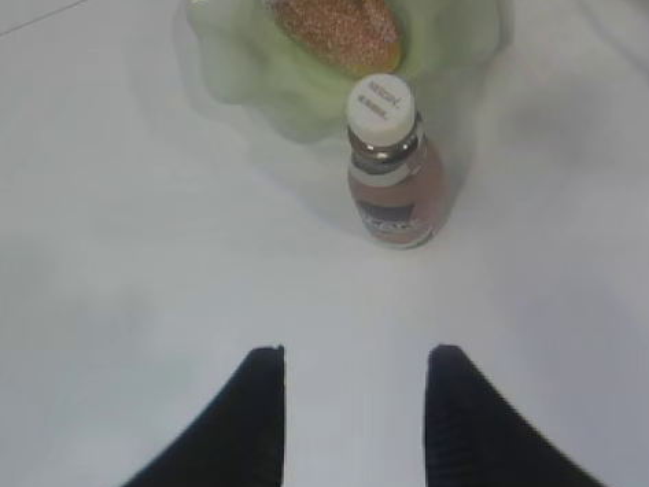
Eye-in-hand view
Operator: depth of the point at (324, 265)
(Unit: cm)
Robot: ~46.5 centimetres
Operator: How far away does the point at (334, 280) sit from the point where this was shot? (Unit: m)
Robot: ~0.461 metres
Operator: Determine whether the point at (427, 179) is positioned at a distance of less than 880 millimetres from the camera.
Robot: Yes
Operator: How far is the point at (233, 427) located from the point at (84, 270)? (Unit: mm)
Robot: ~442 millimetres
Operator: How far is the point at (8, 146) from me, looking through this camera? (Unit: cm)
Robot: ~54.4 centimetres
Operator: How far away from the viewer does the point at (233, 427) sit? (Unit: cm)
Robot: ~9.0 centimetres
